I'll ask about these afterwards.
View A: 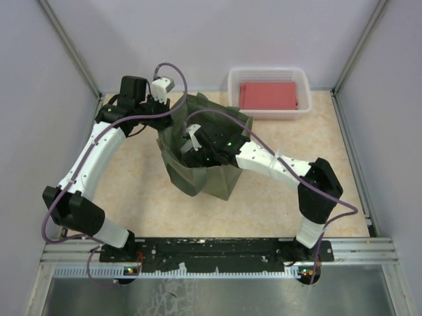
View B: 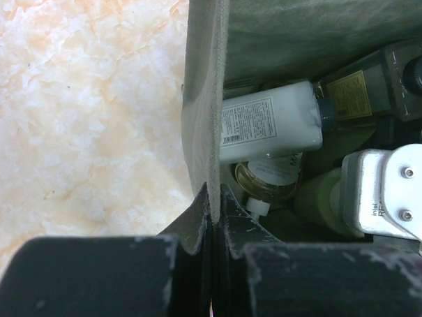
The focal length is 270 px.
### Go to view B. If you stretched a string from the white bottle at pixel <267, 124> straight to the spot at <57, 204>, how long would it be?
Straight line: 29.9 centimeters.

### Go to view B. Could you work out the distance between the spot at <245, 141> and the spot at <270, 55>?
Close to 9.6 centimeters.

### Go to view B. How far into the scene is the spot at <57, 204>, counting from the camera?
37.3 centimeters from the camera.

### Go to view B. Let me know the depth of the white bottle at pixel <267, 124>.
Somewhere near 30.4 centimeters.

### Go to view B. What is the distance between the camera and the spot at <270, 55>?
Roughly 26.5 centimeters.

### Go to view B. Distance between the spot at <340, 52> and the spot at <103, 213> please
Looks like 35.2 centimeters.

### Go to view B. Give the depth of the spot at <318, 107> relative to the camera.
It's about 29.3 centimeters away.

